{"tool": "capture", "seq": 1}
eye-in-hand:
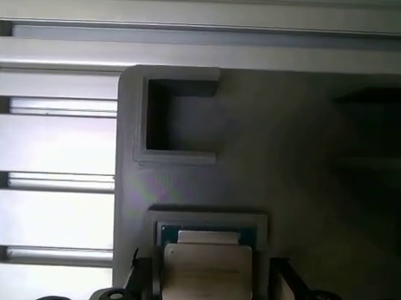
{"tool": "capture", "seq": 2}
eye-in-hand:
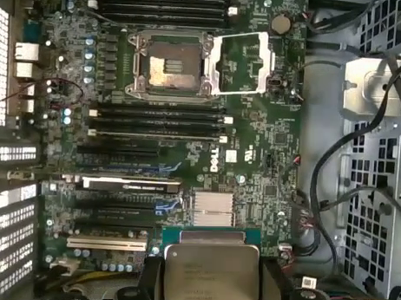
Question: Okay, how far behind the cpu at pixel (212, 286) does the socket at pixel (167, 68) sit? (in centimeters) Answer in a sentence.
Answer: Relative to the cpu at pixel (212, 286), the socket at pixel (167, 68) is further back by 22.5 centimetres.

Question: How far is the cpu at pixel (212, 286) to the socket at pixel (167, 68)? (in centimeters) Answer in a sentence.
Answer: The distance of the cpu at pixel (212, 286) from the socket at pixel (167, 68) is about 27.4 centimetres.

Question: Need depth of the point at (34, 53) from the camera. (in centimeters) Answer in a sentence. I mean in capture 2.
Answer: In camera coordinates, the point at (34, 53) has a depth of 34.5 centimetres.

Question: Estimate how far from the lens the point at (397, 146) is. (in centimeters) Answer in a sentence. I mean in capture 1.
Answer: As far as I can tell, the point at (397, 146) is 16.5 centimetres from the camera.

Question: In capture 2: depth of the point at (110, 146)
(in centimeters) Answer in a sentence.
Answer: Along the camera's viewing axis, the point at (110, 146) is 37.4 centimetres out.

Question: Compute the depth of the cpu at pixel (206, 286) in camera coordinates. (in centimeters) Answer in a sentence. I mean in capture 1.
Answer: The cpu at pixel (206, 286) appears at a camera distance of 15.7 centimetres.

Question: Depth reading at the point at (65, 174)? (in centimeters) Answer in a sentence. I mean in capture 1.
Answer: The point at (65, 174) lies at roughly 17.7 centimetres from the camera.

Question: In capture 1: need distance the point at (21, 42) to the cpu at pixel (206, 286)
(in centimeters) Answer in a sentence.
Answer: The Euclidean distance from the point at (21, 42) to the cpu at pixel (206, 286) measures 15.5 centimetres.

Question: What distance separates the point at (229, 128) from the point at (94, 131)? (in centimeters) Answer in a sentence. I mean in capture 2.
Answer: The real-world distance between the point at (229, 128) and the point at (94, 131) is approximately 14.6 centimetres.

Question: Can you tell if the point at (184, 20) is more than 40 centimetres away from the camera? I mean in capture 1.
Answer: No

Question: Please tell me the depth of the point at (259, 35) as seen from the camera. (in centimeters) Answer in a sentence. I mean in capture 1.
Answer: As far as I can tell, the point at (259, 35) is 18.2 centimetres from the camera.

